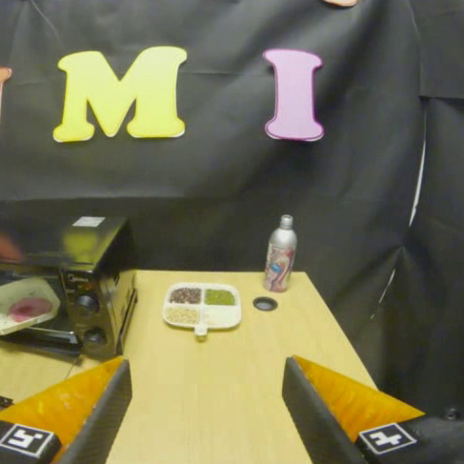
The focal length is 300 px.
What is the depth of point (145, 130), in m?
0.707
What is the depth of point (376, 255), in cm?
83.8
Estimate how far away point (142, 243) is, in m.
0.808
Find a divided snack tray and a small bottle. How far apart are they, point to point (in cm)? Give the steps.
Divided snack tray: pixel (196, 307), depth ≈ 60.5 cm
Small bottle: pixel (281, 245), depth ≈ 63.9 cm
Difference across the image ≈ 23.1 cm
Depth difference = 63.9 − 60.5 = 3.4 cm
Straight-line distance = √(difference across the image² + depth difference²) = √(23.1² + 3.4²) = 23.3 cm
